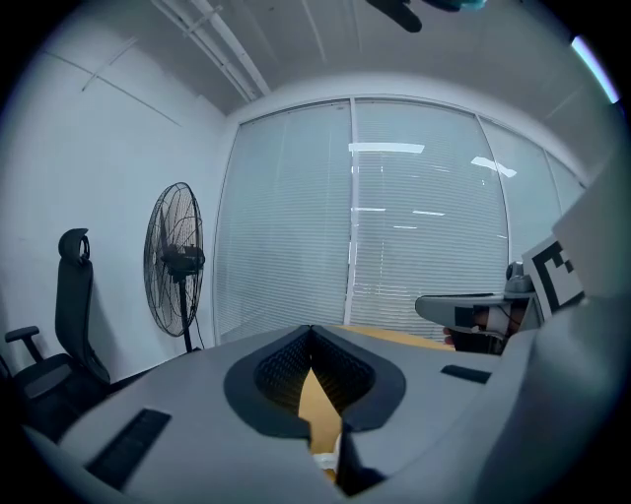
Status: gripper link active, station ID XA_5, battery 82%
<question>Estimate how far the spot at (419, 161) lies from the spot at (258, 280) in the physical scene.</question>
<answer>~137.0 cm</answer>
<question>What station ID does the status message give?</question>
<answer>The status message gives the station ID as XA_5.</answer>
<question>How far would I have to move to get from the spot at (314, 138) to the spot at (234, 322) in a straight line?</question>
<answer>~159.1 cm</answer>
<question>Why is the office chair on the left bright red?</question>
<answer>The office chair on the left is actually black, not red.</answer>
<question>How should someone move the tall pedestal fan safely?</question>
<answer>Switch off, hold by the pole</answer>
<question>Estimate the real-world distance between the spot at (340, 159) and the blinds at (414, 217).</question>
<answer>~60.4 cm</answer>
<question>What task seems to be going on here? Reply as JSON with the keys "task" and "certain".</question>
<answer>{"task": "using grippers at a table, exact job unclear", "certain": false}</answer>
